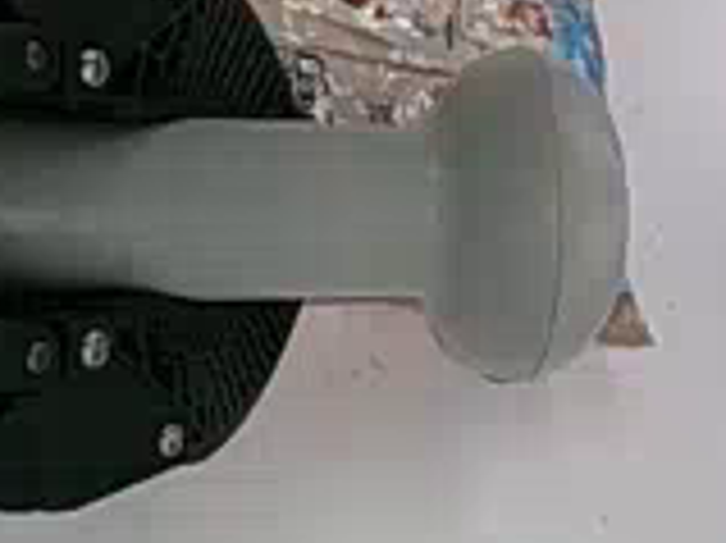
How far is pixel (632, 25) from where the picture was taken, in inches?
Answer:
17.3in
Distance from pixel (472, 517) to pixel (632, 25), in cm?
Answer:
23.8cm
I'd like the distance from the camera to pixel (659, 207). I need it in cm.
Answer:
42.6cm
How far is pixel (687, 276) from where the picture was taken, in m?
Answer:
0.430m
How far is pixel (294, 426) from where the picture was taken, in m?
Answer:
0.301m
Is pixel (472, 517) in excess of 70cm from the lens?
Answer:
No
